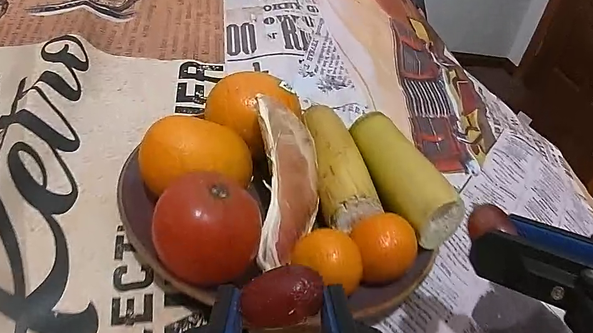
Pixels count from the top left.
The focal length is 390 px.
The way the tomato located at (207, 222) must go, vertically in the frame, to land at the brown plate located at (371, 302) is down.
Measured against the brown plate located at (371, 302), the tomato located at (207, 222) falls to the left in the image.
